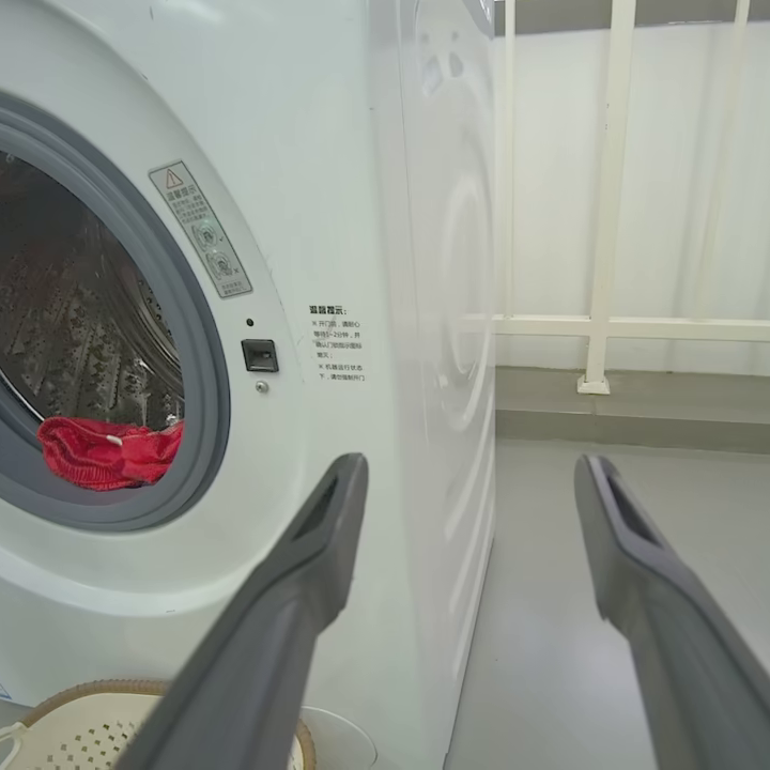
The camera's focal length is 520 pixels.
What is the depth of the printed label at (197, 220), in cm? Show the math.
Physical span ≈ 8.1 cm
Edges: (165, 166), (240, 293)
Span in pixels = √((240 - 165)² + (293 - 166)²) = 147 px
Distance = focal length · physical span / span in pixels = 520 · 8.1 / 147 = 28.7 cm
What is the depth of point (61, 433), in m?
0.47
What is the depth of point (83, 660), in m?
0.48
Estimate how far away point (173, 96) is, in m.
0.26
